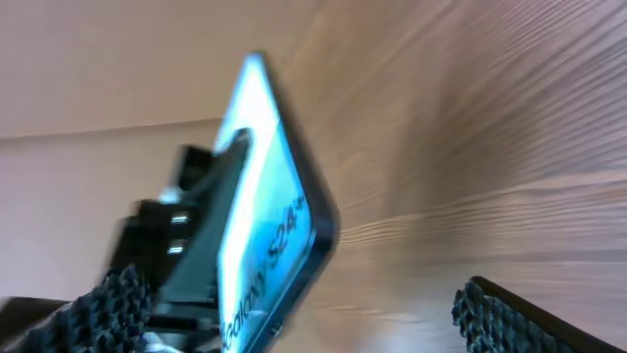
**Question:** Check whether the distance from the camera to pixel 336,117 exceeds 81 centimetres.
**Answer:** Nope

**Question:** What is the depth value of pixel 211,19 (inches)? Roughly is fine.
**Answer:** Estimated at 20 inches.

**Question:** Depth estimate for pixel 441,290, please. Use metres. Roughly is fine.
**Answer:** Its depth is about 0.46 metres.

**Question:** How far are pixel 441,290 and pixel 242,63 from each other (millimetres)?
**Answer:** 543 millimetres

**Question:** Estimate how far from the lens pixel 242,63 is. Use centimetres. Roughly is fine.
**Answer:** I'd say 64 centimetres.

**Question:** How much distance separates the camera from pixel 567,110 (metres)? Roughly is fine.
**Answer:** Estimated at 0.28 metres.

